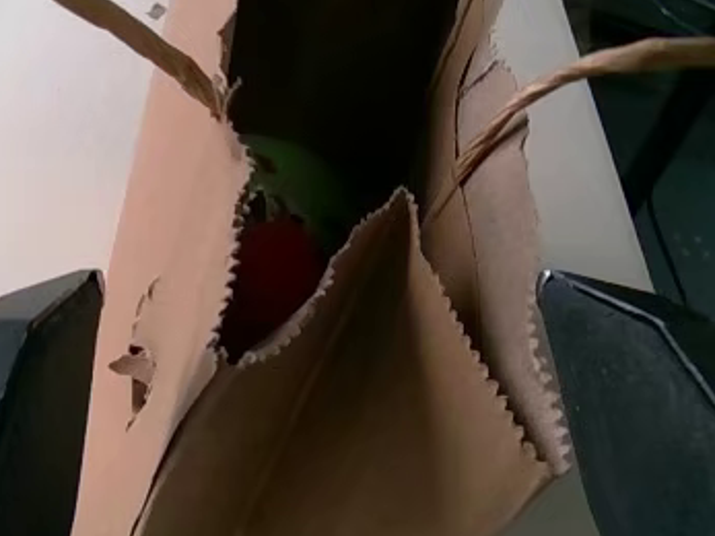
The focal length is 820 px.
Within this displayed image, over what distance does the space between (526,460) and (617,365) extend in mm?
16

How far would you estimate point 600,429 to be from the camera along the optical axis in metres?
0.088

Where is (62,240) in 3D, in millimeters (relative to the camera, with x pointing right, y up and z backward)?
(-103, 10, -275)

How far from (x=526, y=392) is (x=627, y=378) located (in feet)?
0.046

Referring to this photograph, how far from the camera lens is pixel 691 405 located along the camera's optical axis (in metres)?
0.074

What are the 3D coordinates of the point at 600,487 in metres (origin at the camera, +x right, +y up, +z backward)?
(0.025, -0.023, -0.088)

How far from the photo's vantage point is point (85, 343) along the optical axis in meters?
0.088

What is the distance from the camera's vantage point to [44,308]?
78 mm

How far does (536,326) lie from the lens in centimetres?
9.7

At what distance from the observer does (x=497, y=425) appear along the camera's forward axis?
0.308 feet

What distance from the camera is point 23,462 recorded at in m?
0.067

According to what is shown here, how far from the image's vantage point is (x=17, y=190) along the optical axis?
28.6 cm

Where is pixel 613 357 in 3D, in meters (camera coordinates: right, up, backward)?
(0.026, -0.009, -0.086)

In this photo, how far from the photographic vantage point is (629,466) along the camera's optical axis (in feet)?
0.272
